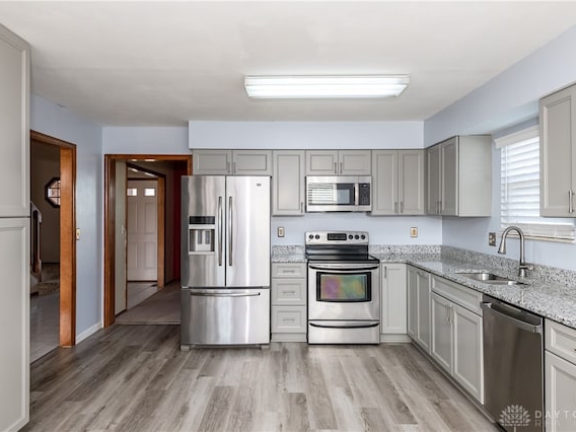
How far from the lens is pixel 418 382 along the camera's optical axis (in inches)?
123

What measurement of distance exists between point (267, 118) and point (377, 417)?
2.98 m

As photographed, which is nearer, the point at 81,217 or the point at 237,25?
the point at 237,25

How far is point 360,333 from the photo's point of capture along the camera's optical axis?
3.96m

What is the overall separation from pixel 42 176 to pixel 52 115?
5.53 m

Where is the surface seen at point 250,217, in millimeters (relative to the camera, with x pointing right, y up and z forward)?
(-372, -15, 3887)

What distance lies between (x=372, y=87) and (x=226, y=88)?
3.84 ft

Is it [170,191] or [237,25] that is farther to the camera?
[170,191]

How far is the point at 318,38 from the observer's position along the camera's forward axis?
2268 mm

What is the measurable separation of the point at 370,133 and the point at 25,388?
12.4 feet

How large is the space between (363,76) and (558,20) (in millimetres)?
1169

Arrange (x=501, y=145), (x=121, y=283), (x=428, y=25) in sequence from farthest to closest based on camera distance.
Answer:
(x=121, y=283) → (x=501, y=145) → (x=428, y=25)

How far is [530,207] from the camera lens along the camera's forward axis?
9.95 ft

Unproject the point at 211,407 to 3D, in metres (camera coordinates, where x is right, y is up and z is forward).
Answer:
(-0.54, -1.35, 2.74)

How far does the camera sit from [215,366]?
3.48m

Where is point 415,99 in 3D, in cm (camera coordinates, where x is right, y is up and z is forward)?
(115, 105, 349)

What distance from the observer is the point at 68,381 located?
123 inches

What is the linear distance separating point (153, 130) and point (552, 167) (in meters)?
4.00

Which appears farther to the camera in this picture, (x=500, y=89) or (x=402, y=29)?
(x=500, y=89)

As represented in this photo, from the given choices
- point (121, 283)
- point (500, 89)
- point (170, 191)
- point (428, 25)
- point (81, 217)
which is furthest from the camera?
point (170, 191)

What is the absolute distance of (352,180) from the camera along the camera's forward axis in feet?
14.1

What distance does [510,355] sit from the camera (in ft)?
7.26

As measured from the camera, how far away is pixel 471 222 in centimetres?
391
